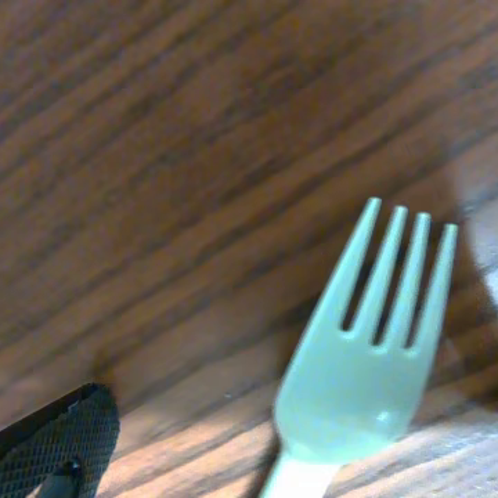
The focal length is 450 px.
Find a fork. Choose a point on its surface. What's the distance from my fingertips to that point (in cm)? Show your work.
Where the fingertips would meet: pixel (297, 408), depth ≈ 9.5 cm
Fork: pixel (352, 388), depth ≈ 9.1 cm
Forward = object depth - fingertip depth = 9.1 - 9.5 = -0.4 cm
Right of the fingertips ≈ 1.1 cm
Down from the fingertips ≈ -0.6 cm
Total distance = sqrt(forward^2 + right^2 + down^2) = sqrt((-0.4)^2 + 1.1^2 + (-0.6)^2) = 1.3 cm
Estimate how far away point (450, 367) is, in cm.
9.8
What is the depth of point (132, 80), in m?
0.078
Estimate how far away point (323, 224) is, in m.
0.087
